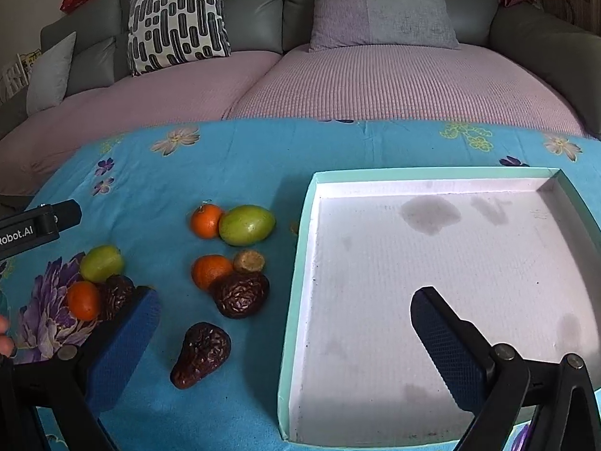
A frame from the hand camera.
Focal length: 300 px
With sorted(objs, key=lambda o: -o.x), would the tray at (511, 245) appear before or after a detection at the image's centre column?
Before
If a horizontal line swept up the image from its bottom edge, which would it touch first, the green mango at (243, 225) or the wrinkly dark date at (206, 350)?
The wrinkly dark date
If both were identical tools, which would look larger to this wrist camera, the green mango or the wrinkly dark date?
The wrinkly dark date
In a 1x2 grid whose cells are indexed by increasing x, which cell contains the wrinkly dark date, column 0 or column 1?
Column 0
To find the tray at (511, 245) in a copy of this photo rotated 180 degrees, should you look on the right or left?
Left
